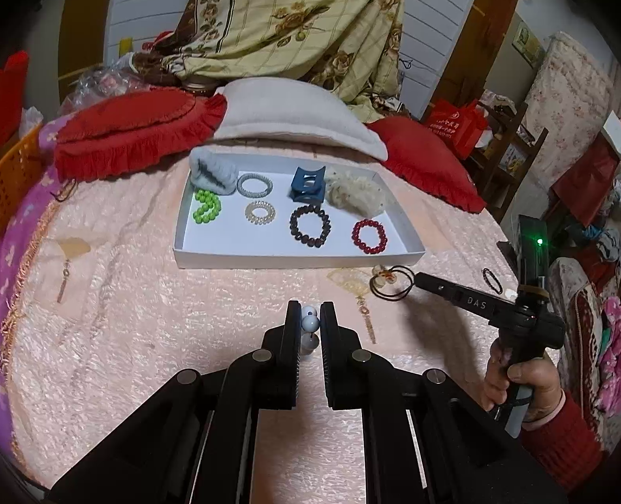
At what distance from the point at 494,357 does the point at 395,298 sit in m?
0.155

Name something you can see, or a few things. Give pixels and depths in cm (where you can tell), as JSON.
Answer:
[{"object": "grey-blue scrunchie", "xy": [212, 173], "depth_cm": 30.8}, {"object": "cream pillow", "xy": [288, 111], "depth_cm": 42.7}, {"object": "green bead bracelet", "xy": [207, 207]}, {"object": "tassel", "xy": [365, 314], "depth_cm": 27.4}, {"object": "dark brown bead bracelet", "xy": [310, 225]}, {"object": "cream scrunchie", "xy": [357, 188], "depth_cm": 37.2}]

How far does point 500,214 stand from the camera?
1.185 meters

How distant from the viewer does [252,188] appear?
0.361 metres

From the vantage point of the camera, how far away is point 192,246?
0.266m

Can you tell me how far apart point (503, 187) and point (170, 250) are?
1.642 m

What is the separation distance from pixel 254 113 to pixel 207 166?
196mm

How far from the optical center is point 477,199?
565mm

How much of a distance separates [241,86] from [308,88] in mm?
157

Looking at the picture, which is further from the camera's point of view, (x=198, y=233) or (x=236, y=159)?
(x=236, y=159)

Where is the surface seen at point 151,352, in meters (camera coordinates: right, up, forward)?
(-0.149, -0.095, 0.179)

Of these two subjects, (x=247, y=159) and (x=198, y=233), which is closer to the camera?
(x=198, y=233)

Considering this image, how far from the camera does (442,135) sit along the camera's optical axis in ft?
3.437

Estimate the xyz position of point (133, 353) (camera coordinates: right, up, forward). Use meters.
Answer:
(-0.167, -0.097, 0.171)

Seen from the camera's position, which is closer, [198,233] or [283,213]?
[198,233]

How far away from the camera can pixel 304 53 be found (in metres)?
0.658

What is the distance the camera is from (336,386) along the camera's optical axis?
0.066 metres

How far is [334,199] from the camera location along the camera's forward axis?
1.217 feet
